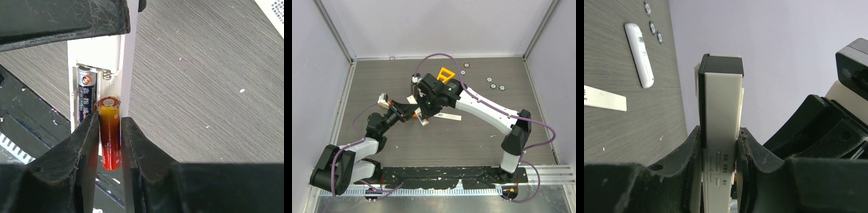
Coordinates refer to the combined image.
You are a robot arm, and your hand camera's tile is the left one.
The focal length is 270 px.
The depth of the dark grey battery at column 86, row 98 is 0.14 metres.
Along the camera's viewing axis, the small spring at column 106, row 71 is 0.13 metres out.
Along the camera's viewing axis, the orange battery at column 110, row 123 is 0.14 metres out.
As for the spot at pixel column 232, row 102 and the spot at pixel column 121, row 183, the farther away is the spot at pixel column 121, row 183.
The range from the camera to the spot at pixel column 14, row 57 is 0.36 metres.
In this photo, of the spot at pixel column 207, row 61 and the spot at pixel column 99, row 22, the more distant one is the spot at pixel column 207, row 61.
The distance from the camera to the spot at pixel column 102, row 36 is 0.12 metres.
The range from the camera to the spot at pixel column 128, row 25 is 0.11 metres.
